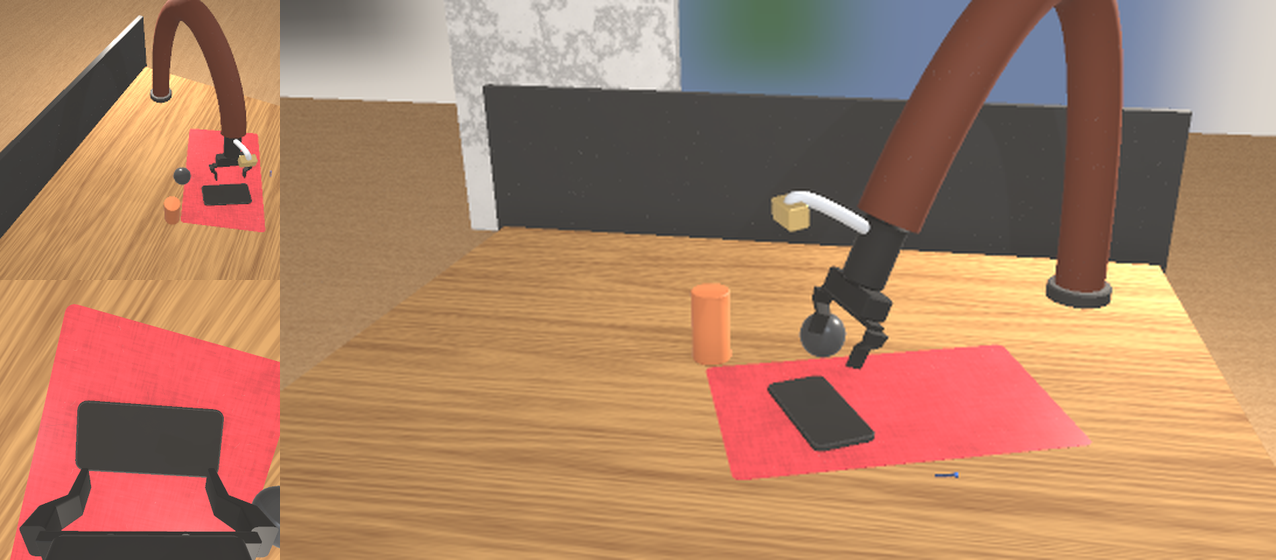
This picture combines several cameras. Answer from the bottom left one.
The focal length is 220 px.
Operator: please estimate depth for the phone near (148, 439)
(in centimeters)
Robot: Roughly 22.1 cm
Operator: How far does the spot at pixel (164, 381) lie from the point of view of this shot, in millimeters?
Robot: Roughly 224 mm
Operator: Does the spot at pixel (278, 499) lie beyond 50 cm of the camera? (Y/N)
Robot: N
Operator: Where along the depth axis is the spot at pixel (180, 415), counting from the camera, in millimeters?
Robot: Roughly 219 mm
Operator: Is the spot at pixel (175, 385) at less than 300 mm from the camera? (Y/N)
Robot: Y
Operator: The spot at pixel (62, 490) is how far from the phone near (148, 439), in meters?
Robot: Roughly 0.106 m
